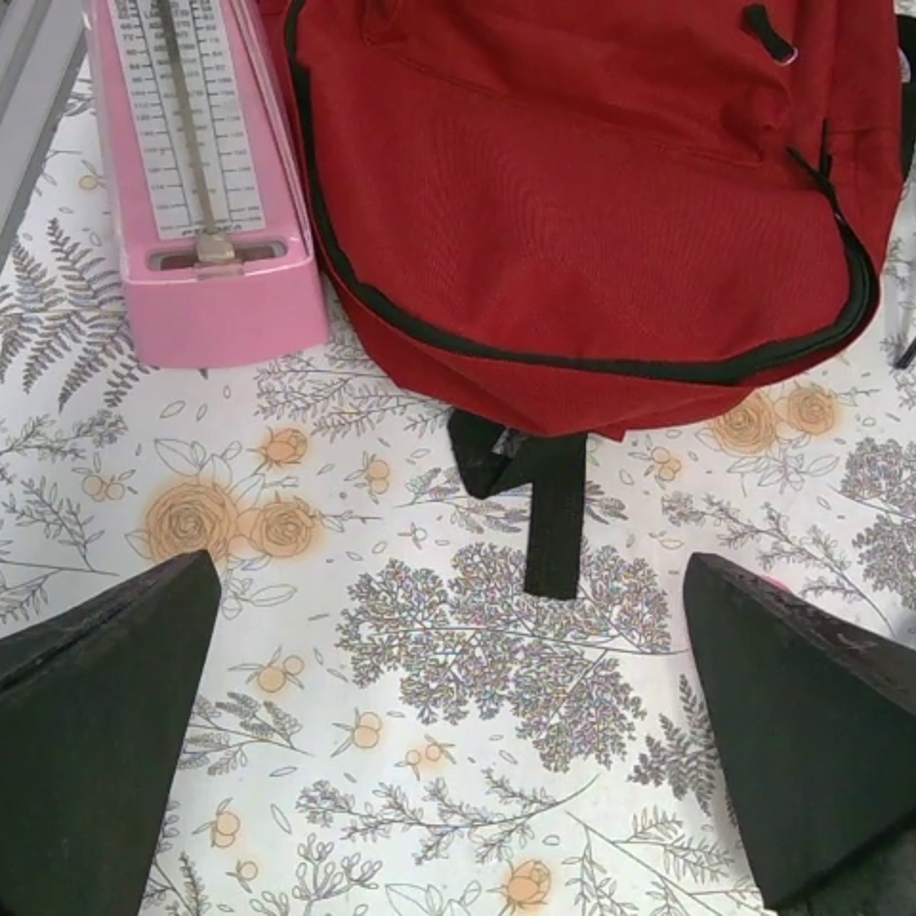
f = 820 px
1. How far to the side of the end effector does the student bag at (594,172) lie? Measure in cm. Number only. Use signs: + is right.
7.0
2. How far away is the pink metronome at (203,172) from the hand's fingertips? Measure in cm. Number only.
21.7
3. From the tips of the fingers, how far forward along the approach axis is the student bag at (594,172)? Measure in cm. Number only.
28.0
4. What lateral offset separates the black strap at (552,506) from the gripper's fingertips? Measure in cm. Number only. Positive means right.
5.0
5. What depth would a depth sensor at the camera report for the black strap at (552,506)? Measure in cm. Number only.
39.5
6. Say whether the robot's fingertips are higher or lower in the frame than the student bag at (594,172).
lower
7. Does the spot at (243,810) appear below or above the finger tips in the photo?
below
